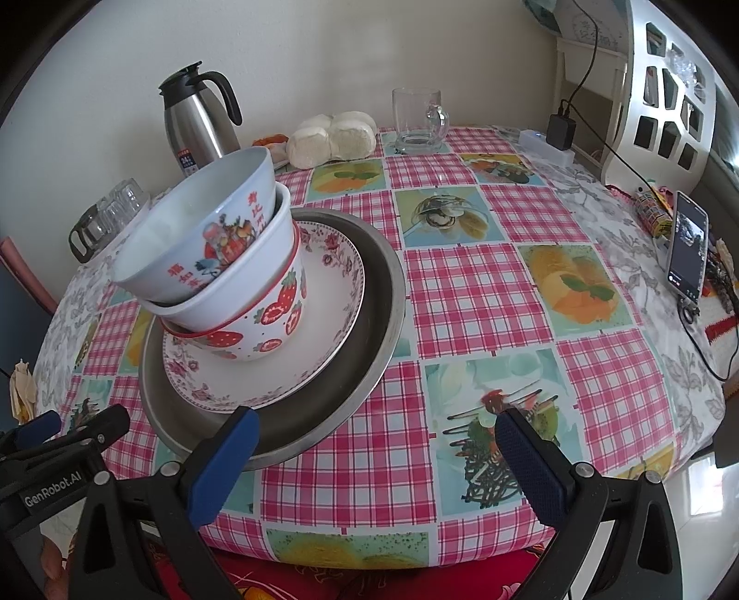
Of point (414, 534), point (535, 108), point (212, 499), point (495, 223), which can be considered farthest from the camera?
point (535, 108)

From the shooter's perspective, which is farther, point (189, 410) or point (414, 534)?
point (189, 410)

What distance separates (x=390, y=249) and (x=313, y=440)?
13.8cm

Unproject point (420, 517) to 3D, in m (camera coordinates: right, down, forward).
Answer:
(0.031, 0.127, 0.154)

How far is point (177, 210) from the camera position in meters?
0.153

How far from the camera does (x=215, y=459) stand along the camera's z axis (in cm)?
6.9

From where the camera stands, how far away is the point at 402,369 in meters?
0.218

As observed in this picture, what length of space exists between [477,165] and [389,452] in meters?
0.427

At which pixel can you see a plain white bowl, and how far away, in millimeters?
[259, 263], 131 millimeters

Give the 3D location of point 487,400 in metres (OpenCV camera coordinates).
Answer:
(0.084, 0.056, 0.194)

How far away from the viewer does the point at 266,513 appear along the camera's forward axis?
0.161m

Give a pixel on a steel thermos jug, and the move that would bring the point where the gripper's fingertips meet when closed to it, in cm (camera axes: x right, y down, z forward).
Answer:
(199, 125), offset (-30.8, -38.8, 20.4)

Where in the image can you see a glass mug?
(418,123)

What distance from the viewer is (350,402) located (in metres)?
0.144

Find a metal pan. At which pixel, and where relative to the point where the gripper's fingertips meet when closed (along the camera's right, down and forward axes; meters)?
[374,314], offset (-0.001, -0.043, 0.051)

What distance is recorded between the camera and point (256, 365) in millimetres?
194

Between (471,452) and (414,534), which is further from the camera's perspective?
(471,452)

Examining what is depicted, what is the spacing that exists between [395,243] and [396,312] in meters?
0.149

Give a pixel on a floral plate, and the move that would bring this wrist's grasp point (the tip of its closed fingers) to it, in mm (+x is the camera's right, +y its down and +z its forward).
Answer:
[333,296], offset (-33, -59, 87)

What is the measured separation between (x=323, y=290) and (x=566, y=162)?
1.667 ft

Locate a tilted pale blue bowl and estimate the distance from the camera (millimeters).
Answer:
(203, 231), 95 millimeters

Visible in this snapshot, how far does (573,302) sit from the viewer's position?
0.231m

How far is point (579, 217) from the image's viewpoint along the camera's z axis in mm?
298
